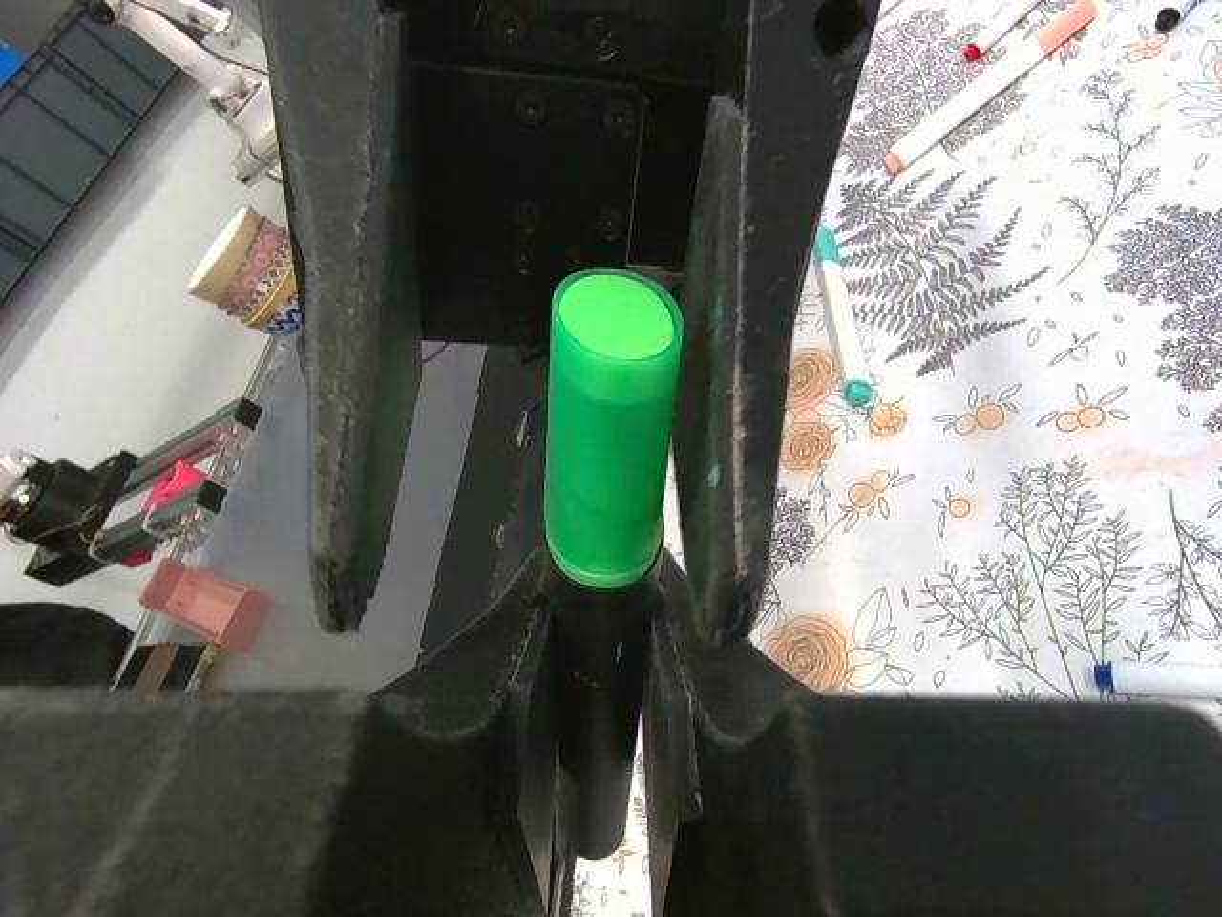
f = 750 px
Find the depth of the green marker @ 617,325. (Unit: inches) Round it. approximately 3 inches
Report the depth value at the white pen @ 1156,679. (Unit: inches) Round it. approximately 9 inches
What's the depth to the floral cloth @ 1003,530 (inches)? Round it. approximately 11 inches
